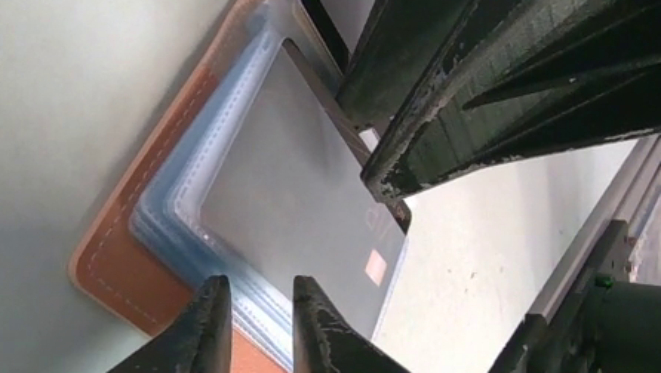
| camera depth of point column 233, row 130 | 15.2 centimetres |
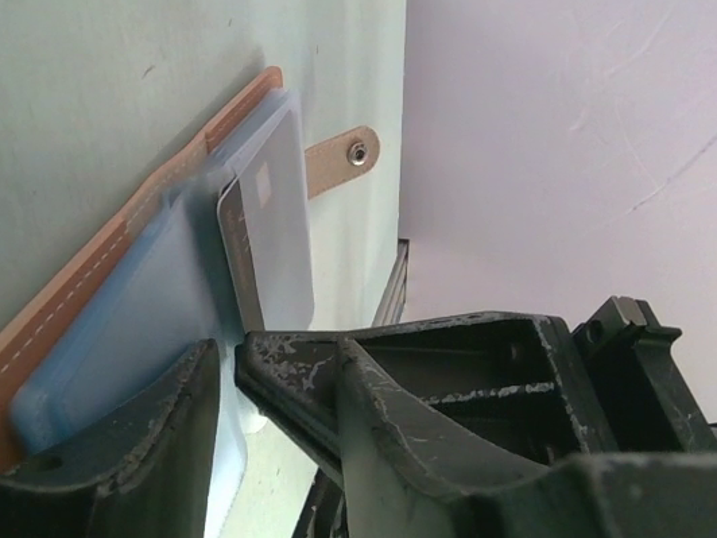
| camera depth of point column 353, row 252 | 38.2 centimetres |
